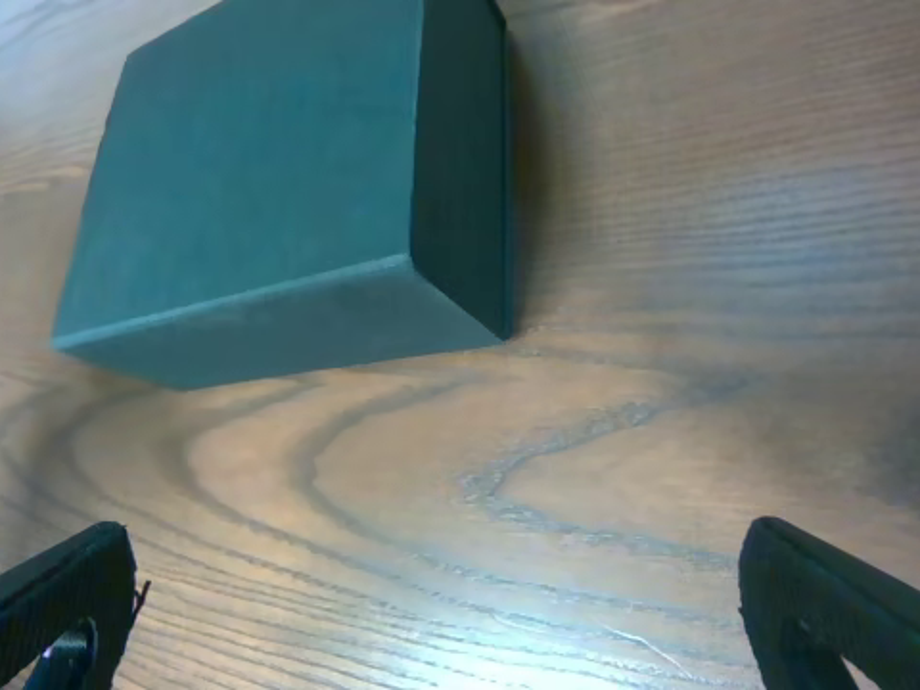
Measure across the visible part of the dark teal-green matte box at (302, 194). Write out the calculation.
Physical span ≈ 21.1 cm
Edge pixels: (89, 194), (508, 194)
Apparent span = 508 − 89 = 419 px
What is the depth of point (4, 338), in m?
0.491
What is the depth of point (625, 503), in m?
0.223
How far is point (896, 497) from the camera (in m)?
0.186
